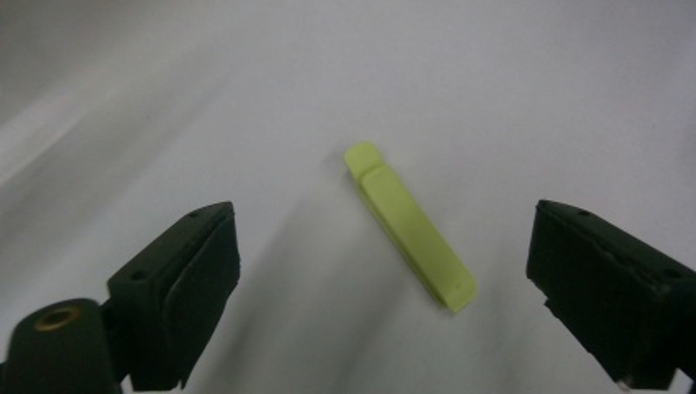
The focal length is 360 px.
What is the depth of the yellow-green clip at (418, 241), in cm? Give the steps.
Physical size ~ 6.9 cm
Edges: (349, 148), (465, 304)
Size in pixels = sqrt((465 - 349)**2 + (304 - 148)**2) = 194 px
Distance = focal length * physical size / size in pixels = 360 * 6.9 / 194 = 12.8 cm
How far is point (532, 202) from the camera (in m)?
0.143
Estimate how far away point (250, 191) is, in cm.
13.2
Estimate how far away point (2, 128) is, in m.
0.129
